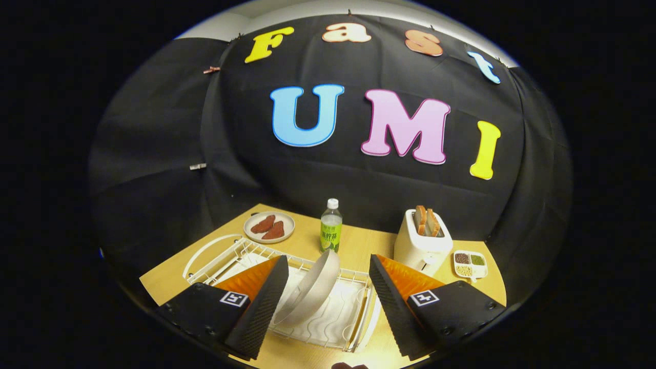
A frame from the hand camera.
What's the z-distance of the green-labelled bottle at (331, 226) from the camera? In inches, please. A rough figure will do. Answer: Looks like 17 in.
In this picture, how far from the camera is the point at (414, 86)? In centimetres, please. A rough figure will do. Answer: About 47 cm.
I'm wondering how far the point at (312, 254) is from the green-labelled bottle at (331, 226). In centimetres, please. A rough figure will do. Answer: Approximately 15 cm.
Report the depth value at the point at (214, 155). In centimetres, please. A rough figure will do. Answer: Around 76 cm.
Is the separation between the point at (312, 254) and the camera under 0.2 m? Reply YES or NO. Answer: NO
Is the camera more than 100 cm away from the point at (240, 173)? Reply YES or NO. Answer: NO
